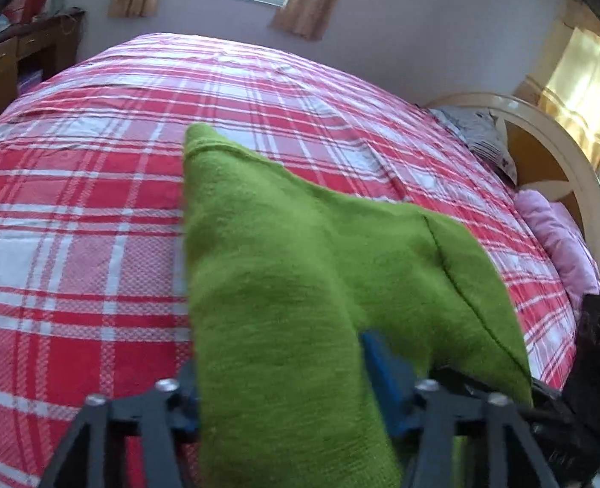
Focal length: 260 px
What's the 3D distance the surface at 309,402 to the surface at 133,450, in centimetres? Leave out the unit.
8.1

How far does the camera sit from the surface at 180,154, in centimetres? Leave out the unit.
20.1

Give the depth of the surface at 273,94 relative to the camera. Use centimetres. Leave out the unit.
40.0

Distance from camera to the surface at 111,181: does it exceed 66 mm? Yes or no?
yes

